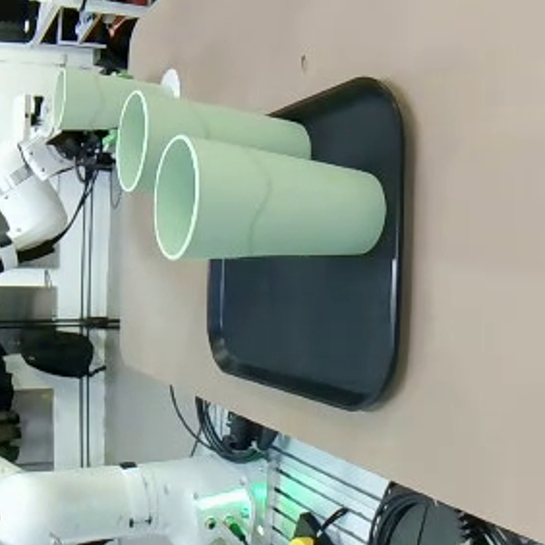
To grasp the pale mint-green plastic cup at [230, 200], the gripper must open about 73 mm.
